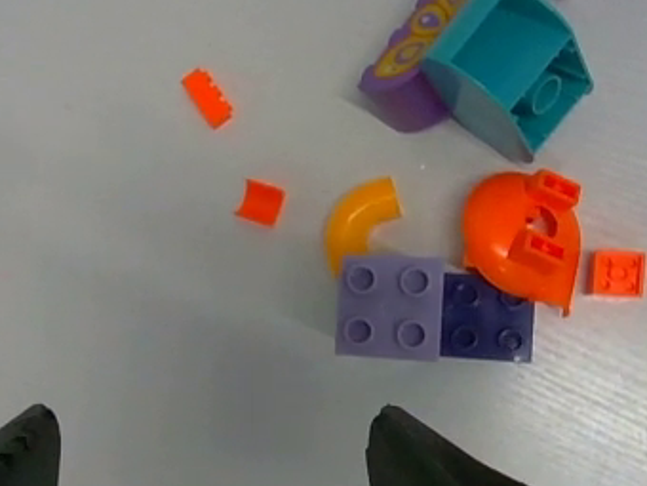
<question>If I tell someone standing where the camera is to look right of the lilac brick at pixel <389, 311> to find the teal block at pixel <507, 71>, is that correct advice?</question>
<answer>yes</answer>
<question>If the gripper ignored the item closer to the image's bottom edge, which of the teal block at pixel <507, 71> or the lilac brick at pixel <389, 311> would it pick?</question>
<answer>the teal block</answer>
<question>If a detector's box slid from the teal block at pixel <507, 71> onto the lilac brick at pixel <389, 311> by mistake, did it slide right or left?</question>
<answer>left</answer>
